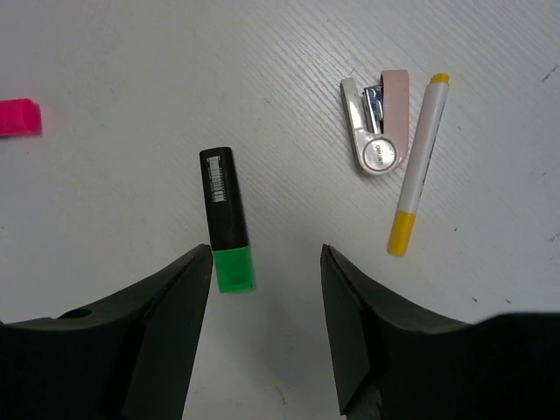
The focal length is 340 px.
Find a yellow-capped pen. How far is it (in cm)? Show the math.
Position in the image: (436, 91)
Endpoints: (394, 255), (441, 73)
Span in pixels = sqrt((441 - 394)**2 + (255 - 73)**2) = 188 px
Physical span ~ 12.4 cm
Distance from the camera = focal length * physical span / span in pixels = 340 * 12.4 / 188 = 22.4 cm
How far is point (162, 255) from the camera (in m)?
0.270
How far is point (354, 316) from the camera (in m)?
0.088
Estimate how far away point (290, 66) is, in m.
0.240
